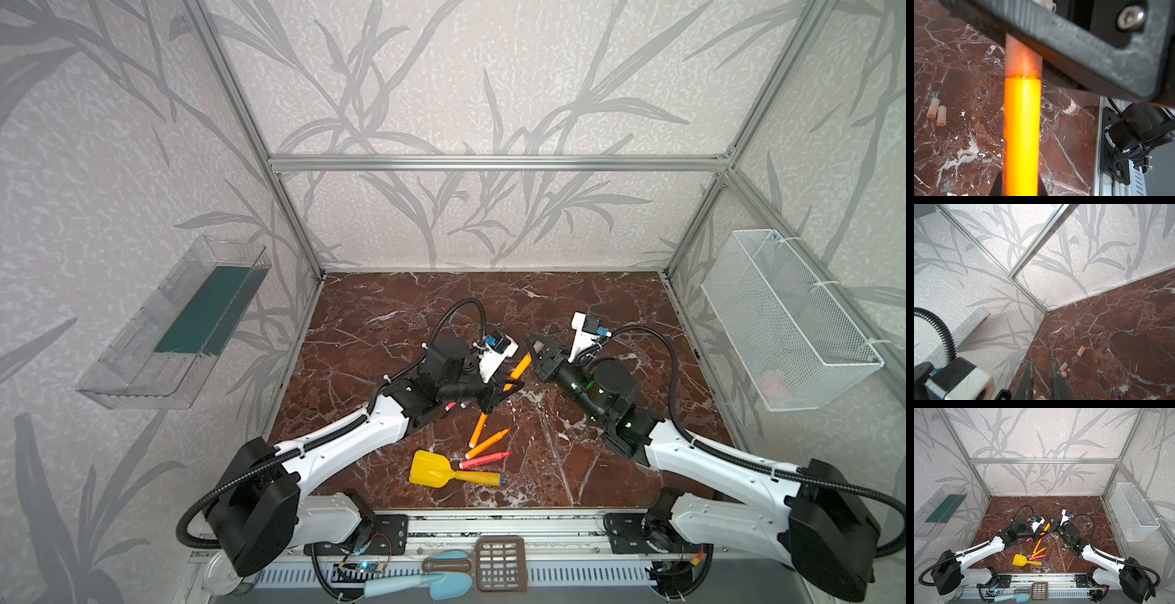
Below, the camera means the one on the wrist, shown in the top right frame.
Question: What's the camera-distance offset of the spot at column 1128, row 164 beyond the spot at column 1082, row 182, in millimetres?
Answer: 75

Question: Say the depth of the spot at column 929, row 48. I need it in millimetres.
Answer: 347

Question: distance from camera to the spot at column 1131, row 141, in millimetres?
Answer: 394

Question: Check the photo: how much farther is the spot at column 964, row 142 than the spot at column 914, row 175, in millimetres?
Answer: 62

